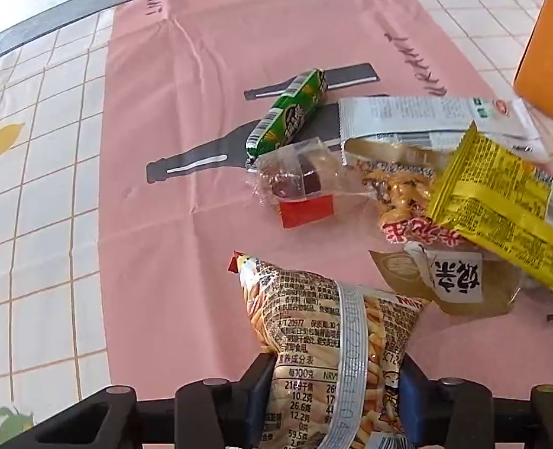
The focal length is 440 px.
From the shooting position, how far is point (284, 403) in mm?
113

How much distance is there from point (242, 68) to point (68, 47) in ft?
0.69

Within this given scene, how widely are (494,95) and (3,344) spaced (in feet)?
1.26

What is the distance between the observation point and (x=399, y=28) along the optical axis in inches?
13.92

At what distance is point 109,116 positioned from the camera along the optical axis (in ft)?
1.07

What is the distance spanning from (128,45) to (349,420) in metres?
0.38

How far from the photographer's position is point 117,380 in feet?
0.70

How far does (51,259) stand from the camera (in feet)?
0.85

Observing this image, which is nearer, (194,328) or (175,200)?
(194,328)

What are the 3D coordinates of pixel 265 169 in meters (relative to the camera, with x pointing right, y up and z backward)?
(-0.006, 0.029, -0.231)

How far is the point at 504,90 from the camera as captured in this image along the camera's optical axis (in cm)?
30.4

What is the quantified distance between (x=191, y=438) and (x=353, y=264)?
0.559ft

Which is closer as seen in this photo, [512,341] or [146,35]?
[512,341]

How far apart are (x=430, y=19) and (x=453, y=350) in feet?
1.00

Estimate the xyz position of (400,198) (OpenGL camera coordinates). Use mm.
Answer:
(66, 14, -231)

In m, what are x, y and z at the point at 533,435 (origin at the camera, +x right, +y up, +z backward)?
(0.054, -0.045, -0.074)

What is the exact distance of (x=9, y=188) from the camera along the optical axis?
301mm

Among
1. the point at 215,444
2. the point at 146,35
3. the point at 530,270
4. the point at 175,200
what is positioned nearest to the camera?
the point at 215,444

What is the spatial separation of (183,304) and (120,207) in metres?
0.09

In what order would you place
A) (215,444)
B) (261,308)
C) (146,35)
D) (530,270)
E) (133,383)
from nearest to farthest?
(215,444) → (261,308) → (530,270) → (133,383) → (146,35)

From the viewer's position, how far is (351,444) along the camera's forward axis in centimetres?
11.1

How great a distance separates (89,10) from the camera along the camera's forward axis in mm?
1299

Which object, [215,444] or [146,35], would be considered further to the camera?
[146,35]
